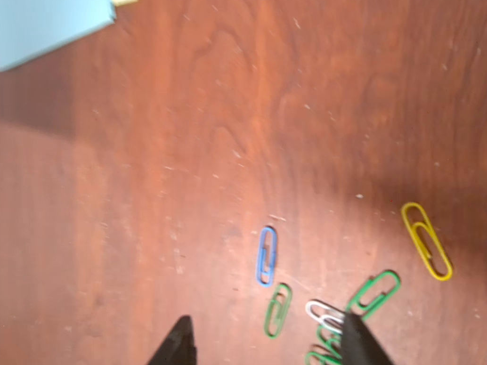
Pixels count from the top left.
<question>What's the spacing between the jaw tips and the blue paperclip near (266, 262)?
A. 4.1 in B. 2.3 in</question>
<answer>B</answer>
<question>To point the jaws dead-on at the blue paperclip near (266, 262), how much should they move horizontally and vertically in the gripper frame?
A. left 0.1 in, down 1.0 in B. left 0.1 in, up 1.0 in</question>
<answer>A</answer>
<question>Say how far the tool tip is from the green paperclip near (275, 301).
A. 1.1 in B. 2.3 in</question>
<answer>B</answer>
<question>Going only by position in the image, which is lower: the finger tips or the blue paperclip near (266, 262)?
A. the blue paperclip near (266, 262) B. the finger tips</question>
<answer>B</answer>
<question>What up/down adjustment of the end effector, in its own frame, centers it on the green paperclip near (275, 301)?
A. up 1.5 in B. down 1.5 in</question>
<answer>B</answer>
